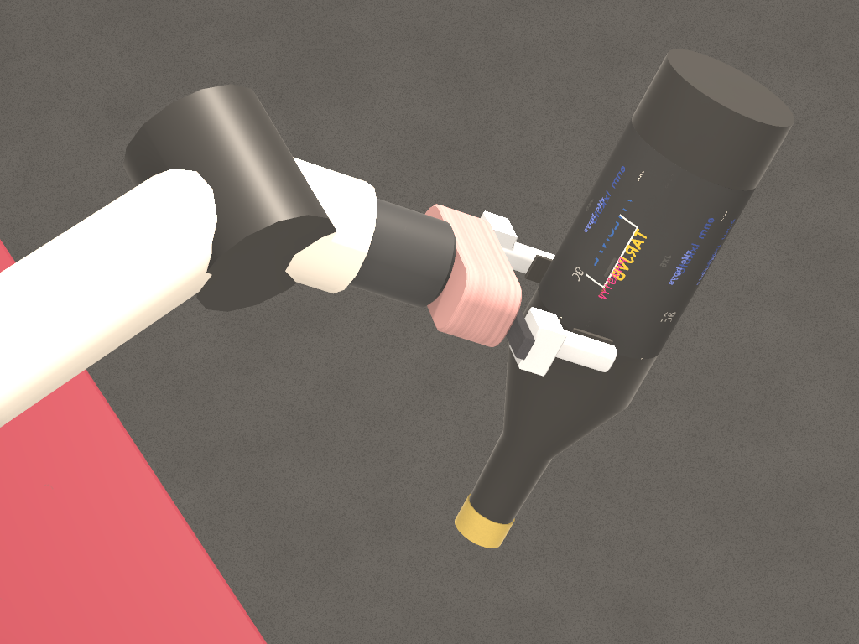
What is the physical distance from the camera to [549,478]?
2566 mm

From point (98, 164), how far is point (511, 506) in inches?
53.68

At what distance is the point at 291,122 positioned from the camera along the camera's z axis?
2.742 m

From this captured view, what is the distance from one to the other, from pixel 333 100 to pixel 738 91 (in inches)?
56.60

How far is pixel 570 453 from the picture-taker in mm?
2578

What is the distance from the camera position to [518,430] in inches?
55.79

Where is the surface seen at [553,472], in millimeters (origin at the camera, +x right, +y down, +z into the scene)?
(124, 151, 2568)

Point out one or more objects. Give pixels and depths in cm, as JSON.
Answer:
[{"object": "bottle", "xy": [632, 265], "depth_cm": 135.1}]

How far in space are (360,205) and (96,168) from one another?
143.8 cm

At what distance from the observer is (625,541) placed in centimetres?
253.7

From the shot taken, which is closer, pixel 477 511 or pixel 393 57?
pixel 477 511

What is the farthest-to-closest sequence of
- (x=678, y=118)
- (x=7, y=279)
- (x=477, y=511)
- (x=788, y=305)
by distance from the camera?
(x=788, y=305)
(x=477, y=511)
(x=678, y=118)
(x=7, y=279)

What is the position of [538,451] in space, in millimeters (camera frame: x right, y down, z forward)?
(60, 72, 1421)

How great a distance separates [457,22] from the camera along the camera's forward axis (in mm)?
2798

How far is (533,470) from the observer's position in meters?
1.431

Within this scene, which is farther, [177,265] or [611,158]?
[611,158]

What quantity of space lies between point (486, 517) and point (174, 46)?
1432 mm

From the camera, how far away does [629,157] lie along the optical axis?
1346 mm
